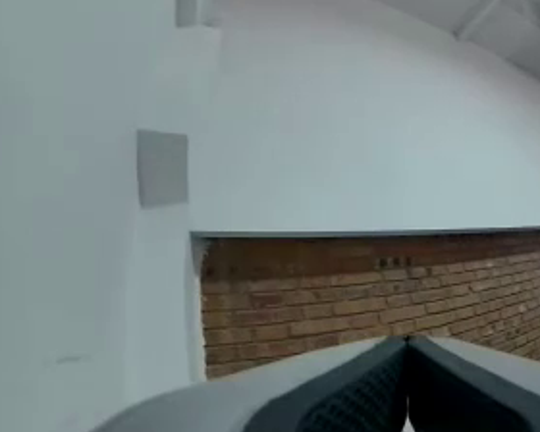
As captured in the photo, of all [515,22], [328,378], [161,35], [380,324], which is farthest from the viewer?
[515,22]

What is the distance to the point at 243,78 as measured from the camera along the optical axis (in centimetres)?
124.1

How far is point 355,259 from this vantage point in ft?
3.929

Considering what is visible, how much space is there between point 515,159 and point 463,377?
2.051m

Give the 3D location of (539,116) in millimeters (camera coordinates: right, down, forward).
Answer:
(2238, -886, 1669)

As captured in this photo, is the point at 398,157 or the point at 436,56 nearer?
the point at 398,157

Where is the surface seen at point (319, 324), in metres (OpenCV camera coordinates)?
(0.164, 0.415, 1.088)

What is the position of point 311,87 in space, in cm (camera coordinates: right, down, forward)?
(15.9, -58.8, 128.3)

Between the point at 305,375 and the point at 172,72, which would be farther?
the point at 172,72

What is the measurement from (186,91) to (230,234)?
476 mm

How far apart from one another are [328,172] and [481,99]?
140.7 cm

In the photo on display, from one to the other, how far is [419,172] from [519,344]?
3.669 feet

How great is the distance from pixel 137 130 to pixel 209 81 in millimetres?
338

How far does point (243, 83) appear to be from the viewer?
1.228 m

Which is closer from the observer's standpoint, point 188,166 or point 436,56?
point 188,166

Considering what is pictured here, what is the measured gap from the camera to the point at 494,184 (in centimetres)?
127.7

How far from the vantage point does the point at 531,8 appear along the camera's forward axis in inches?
54.62

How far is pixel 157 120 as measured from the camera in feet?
2.864

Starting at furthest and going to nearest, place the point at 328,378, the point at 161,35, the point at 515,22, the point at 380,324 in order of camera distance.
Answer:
the point at 515,22
the point at 380,324
the point at 161,35
the point at 328,378

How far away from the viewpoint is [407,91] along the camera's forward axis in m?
1.405

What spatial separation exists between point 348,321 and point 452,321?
1.721 feet

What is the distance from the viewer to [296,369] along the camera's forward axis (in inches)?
3.55

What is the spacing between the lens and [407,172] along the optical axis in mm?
1204
